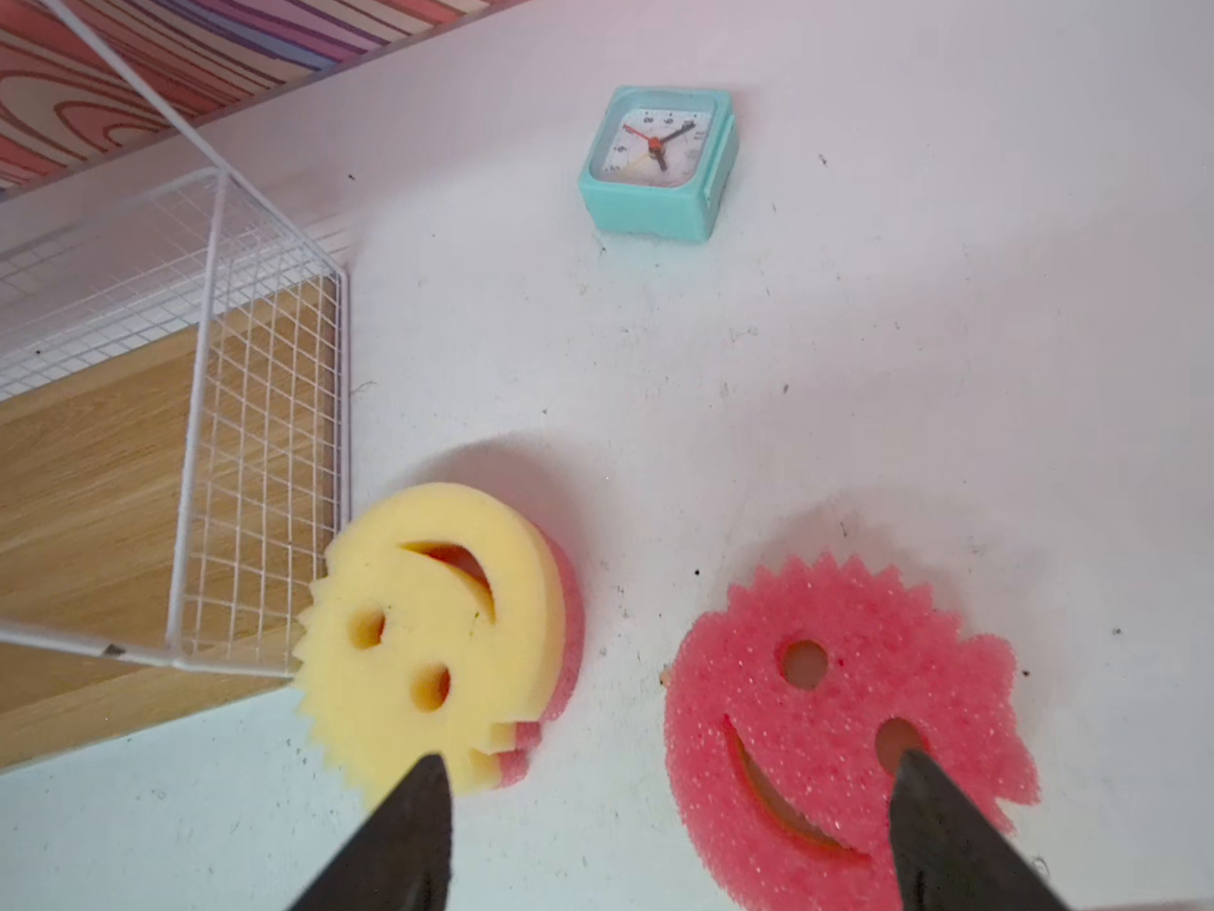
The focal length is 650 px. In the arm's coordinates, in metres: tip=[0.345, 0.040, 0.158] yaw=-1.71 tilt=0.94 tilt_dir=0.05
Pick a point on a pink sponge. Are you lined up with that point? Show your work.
Pink sponge: at (823, 744)
Spot straight below the gripper: (747, 765)
Gap right in the picture: about 0.023 m
Gap up in the picture: about 0.005 m
Picture right, in the arm's axes = (cos(yaw), sin(yaw)) = (cos(-1.71), sin(-1.71)) = (-0.139, -0.990)
Picture up, in the arm's axes = (-sin(yaw), cos(yaw)) = (0.990, -0.139)
Move = gap right * picture right + gap up * picture up = 0.023 * (-0.139, -0.990) + 0.005 * (0.990, -0.139) = (0.002, -0.023) m
Goal = tip + move = (0.345, 0.040) + (0.002, -0.023) = (0.347, 0.017) m
Distance to move = sqrt(0.002^2 + (-0.023)^2) = 0.023 m
Lined up (within 0.02 m)? 0.023 >= 0.02, so no
